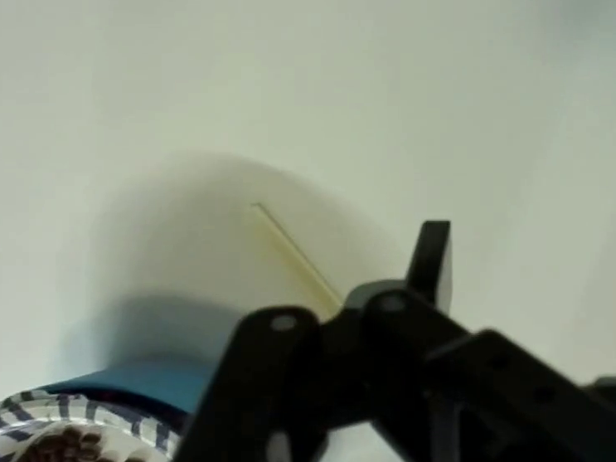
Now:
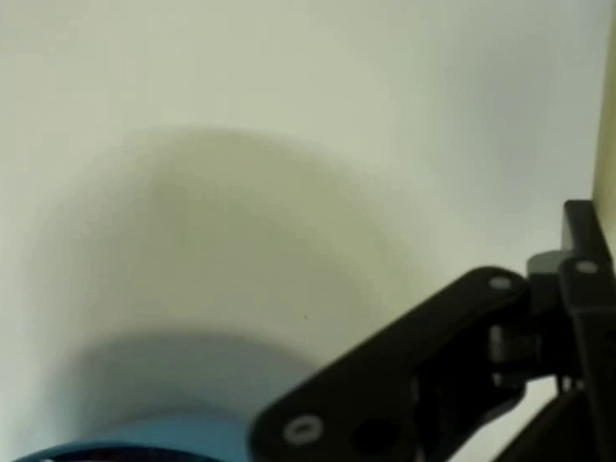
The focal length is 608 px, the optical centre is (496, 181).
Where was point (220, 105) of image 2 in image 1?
[255, 145]
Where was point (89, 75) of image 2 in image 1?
[161, 102]
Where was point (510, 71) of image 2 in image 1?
[492, 169]
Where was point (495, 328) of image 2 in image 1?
on the gripper
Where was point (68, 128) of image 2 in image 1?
[139, 137]
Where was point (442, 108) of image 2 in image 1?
[430, 185]
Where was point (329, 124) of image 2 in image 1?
[338, 177]
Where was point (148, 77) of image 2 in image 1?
[205, 113]
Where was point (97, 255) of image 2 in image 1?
[145, 234]
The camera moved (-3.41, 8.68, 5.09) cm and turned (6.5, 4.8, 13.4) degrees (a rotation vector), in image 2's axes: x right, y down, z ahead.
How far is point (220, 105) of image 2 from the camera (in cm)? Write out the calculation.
In image 1: (255, 145)
Lens distortion: small
Corrected for the turn = (255, 145) rotated by (-6.5, -4.8, -13.4) degrees = (199, 279)
Parallax in y = 279 − 105 = 174 px
Pixels from centre = 279 − 181 = 98 px
Depth = (focal length × move down − pixels from centre × move ahead) / parallax = (608 × 8.68 − 98 × 5.09) / 174 = (5277.44 − 498.82) / 174 = 4778.62 / 174 = 27.5 cm
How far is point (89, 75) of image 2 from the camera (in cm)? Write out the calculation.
In image 1: (161, 102)
Lens distortion: small
Corrected for the turn = (161, 102) rotated by (-6.5, -4.8, -13.4) degrees = (90, 258)
Parallax in y = 258 − 75 = 183 px
Pixels from centre = 258 − 181 = 77 px
Depth = (focal length × move down − pixels from centre × move ahead) / parallax = (608 × 8.68 − 77 × 5.09) / 183 = (5277.44 − 391.93) / 183 = 4885.51 / 183 = 26.7 cm
